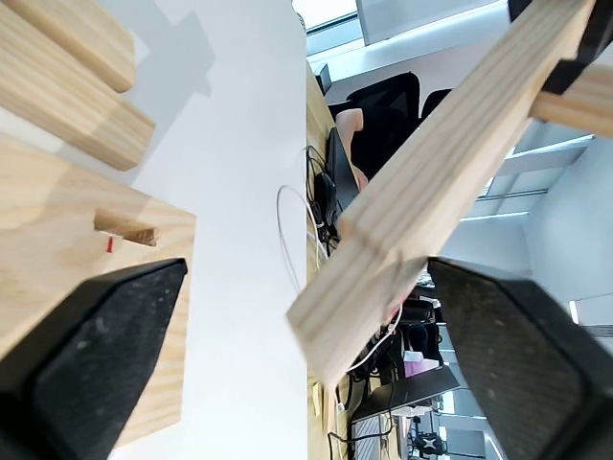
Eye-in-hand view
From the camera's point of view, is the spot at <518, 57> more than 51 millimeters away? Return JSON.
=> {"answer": true}
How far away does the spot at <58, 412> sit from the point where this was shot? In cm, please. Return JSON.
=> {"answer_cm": 5.0}
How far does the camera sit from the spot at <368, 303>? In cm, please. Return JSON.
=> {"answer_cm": 10.4}
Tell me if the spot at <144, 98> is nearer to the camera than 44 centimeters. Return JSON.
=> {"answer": true}
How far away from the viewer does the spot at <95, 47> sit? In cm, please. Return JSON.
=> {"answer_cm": 15.9}
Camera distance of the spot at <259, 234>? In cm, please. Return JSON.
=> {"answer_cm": 34.2}
